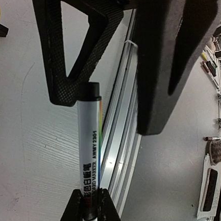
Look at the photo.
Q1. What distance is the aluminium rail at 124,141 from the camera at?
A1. The z-distance from the camera to the aluminium rail at 124,141 is 34.8 centimeters.

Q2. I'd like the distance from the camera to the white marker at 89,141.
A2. Seen from the camera, the white marker at 89,141 lies at a depth of 7.3 centimeters.

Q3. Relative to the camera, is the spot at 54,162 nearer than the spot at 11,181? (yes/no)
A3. No.

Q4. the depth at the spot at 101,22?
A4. The estimated depth of the spot at 101,22 from the camera is 10.4 centimeters.

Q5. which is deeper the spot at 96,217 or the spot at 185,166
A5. Between the spot at 185,166 and the spot at 96,217, the one that lies farther from the camera is the spot at 185,166.

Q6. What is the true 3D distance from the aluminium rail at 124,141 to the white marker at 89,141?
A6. Taking depth into account, the aluminium rail at 124,141 and the white marker at 89,141 are 28.2 centimeters apart.

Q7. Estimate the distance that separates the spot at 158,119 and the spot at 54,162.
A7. From the spot at 158,119 to the spot at 54,162 it is 25.4 centimeters.

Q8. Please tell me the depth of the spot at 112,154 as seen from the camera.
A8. From where the picture was taken, the spot at 112,154 is about 32.7 centimeters away.

